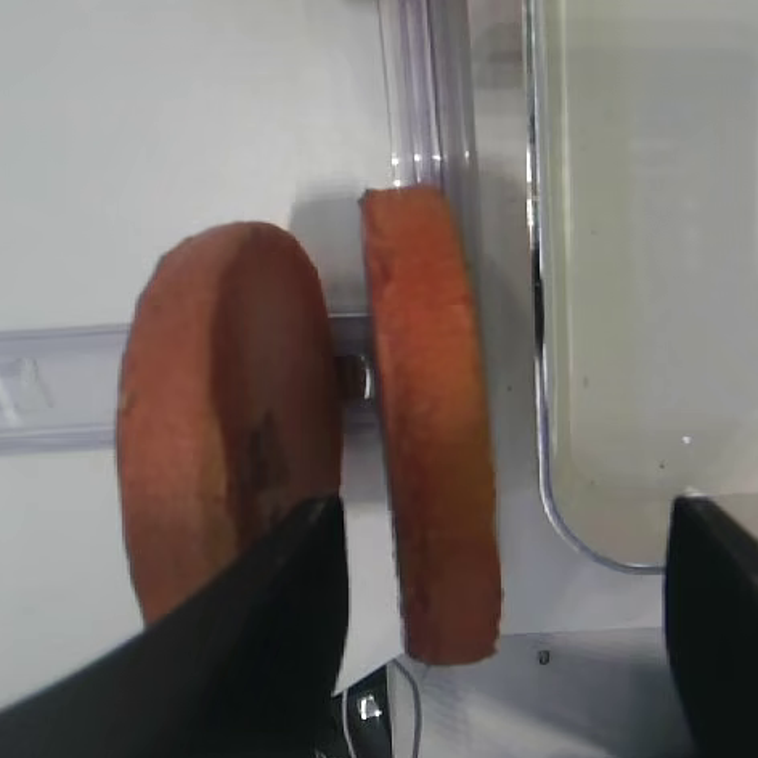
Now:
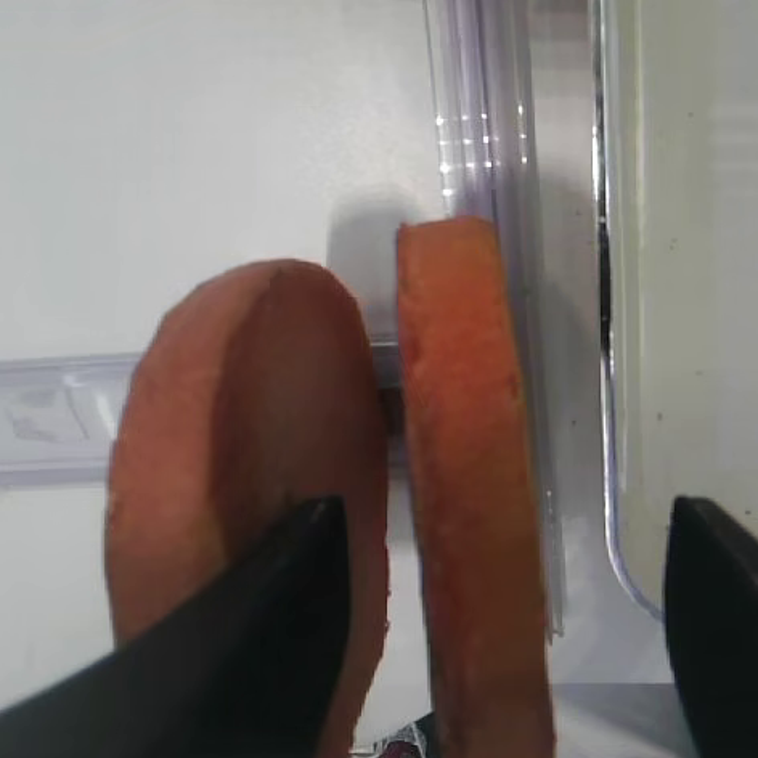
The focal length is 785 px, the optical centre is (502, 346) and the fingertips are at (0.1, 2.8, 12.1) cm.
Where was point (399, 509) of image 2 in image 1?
[352, 468]
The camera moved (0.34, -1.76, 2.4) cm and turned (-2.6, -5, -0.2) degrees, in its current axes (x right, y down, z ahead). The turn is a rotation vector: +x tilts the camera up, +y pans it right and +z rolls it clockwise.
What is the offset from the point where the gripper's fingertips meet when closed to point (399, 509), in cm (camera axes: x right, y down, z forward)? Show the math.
Match in image 1: (352, 468)
Lens distortion: small
Corrected for the turn = (352, 468) rotated by (2.6, 5, 0.2) degrees = (422, 430)
Disparity in y = 430 - 509 = -79 px
Pixels from centre = 430 - 346 = 84 px
Depth = (focal length * move down - pixels from centre * move ahead) / disparity = (785 * (-1.76) - 84 * 2.4) / (-79) = (-1381.6 - 201.6) / (-79) = -1583.2 / (-79) = 20.0 cm
Right of the camera = (x - centre x) * depth / focal length = (399 - 502) * 20.0 / 785 = -2.6 cm
Down from the camera = (y - centre y) * depth / focal length = (509 - 346) * 20.0 / 785 = 4.2 cm
From the fingertips = (right, down, depth) - fingertips = (-2.6, 4.2, 20.0) - (0.1, 2.8, 12.1) = (-2.7, 1.4, 7.9) cm
Is that point where the fingertips would close? no
